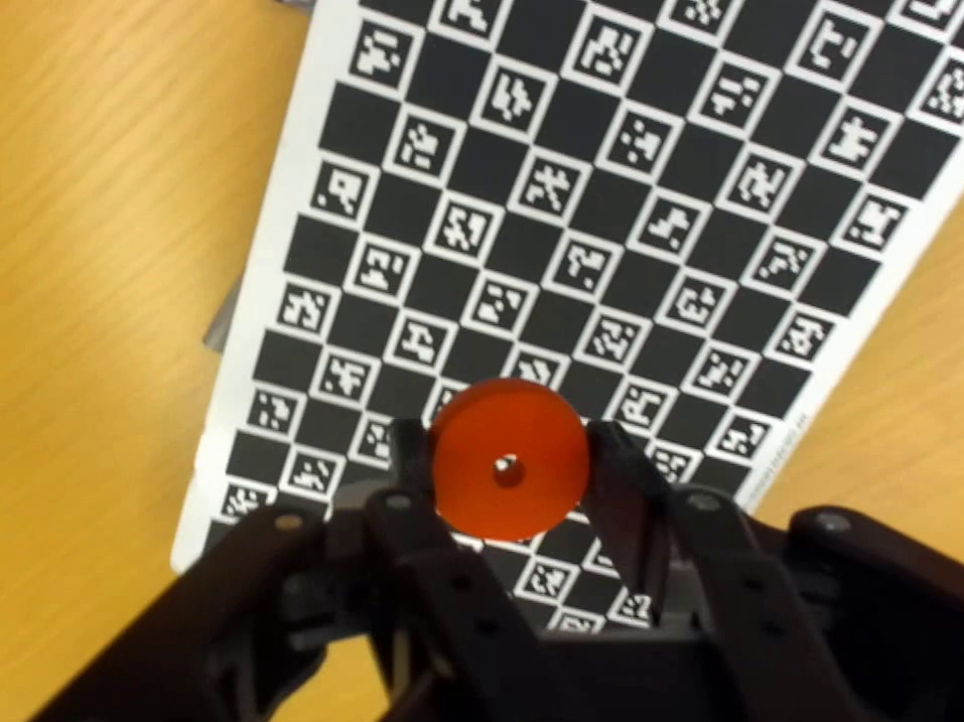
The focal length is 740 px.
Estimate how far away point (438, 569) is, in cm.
10.0
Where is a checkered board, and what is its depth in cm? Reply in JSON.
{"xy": [614, 194], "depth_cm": 22.4}
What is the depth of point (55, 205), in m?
0.25
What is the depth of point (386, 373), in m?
0.25
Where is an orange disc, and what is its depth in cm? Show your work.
Pixel: (507, 434)
Edge pixels: (504, 378), (516, 539)
Size in the image = sqrt((516 - 504)^2 + (539 - 378)^2) = 161 px
True size: about 3.6 cm
Distance from the camera = focal length * true size / size in the image = 740 * 3.6 / 161 = 16.5 cm
